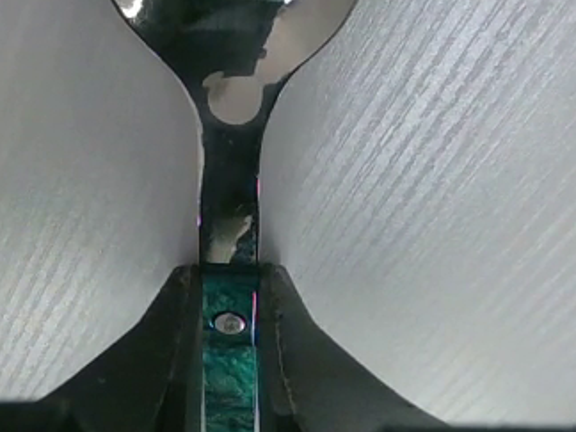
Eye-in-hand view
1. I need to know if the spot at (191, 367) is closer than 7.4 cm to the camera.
No
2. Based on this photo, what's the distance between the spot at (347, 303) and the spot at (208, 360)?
3.3 cm
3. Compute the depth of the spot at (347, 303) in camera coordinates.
15.4 cm
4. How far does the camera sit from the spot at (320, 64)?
11.9 cm
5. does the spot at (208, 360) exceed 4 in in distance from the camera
Yes
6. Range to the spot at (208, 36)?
10.3 cm
